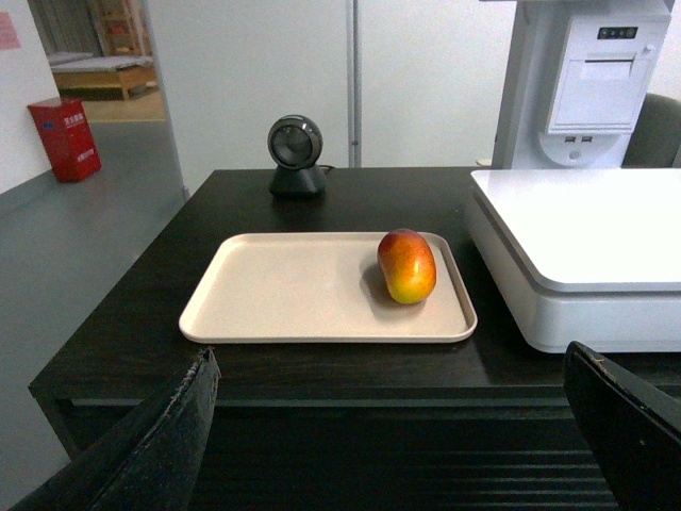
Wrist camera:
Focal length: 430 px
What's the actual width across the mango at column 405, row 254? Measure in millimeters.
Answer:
56
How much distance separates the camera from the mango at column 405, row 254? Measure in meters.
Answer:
0.453
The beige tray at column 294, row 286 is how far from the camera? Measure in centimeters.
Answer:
50.0
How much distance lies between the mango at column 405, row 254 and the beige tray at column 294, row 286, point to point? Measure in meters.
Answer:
0.137
